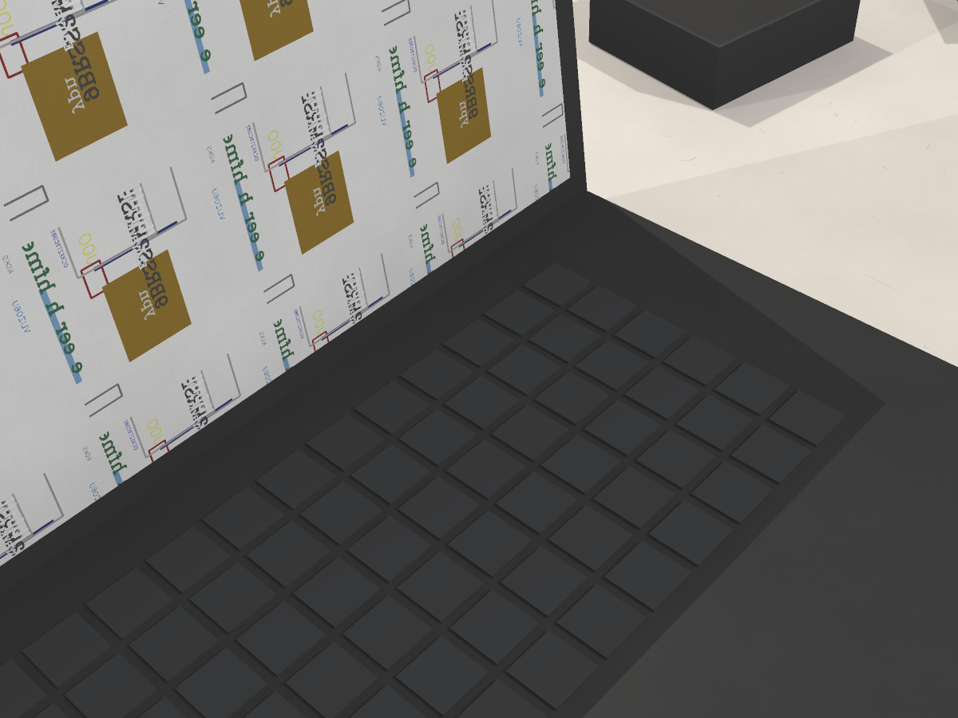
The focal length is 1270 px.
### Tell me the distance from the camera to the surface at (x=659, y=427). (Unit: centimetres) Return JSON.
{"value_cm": 36.9}

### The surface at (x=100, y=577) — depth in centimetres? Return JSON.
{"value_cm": 33.7}

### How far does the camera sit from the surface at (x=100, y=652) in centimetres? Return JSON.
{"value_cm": 31.8}

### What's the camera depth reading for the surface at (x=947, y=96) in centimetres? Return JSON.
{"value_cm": 51.9}

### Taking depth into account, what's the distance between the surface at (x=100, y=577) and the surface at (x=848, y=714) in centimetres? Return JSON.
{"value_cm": 19.2}

